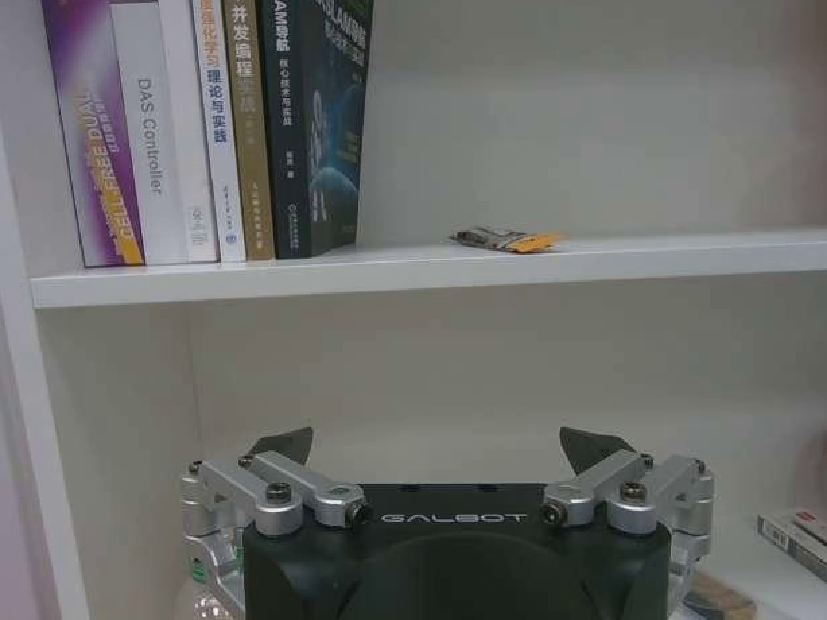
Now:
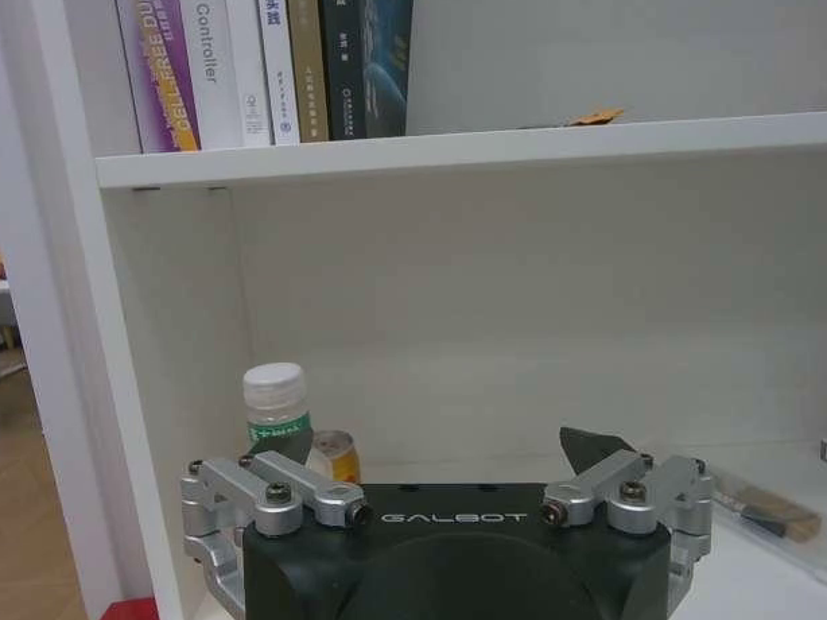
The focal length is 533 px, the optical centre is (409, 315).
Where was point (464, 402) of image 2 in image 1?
[415, 480]
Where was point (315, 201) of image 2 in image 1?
hidden
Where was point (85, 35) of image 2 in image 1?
[25, 156]
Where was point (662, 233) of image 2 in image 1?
[605, 317]
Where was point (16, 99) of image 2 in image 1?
out of view
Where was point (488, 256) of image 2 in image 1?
[438, 338]
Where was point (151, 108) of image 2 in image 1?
[94, 217]
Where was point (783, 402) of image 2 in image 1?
[722, 476]
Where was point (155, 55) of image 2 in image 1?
[99, 166]
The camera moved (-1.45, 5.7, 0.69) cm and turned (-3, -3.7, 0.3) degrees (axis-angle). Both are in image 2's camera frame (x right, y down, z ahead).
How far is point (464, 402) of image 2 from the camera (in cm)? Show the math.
In image 1: (415, 480)
Lens distortion: small
Without the rotation = (415, 480) rotated by (3, 3.7, -0.3) degrees = (450, 450)
Disparity in y = 450 - 402 = 48 px
Pixels from centre = 450 - 315 = 135 px
Depth = (focal length * move down - pixels from centre * move ahead) / disparity = (533 * 5.7 - 135 * 0.69) / 48 = (3038.1 - 93.15) / 48 = 2944.95 / 48 = 61.4 cm
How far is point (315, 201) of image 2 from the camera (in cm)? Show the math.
In image 1: hidden, so can't triangulate
Depth by eye: about 55.5 cm
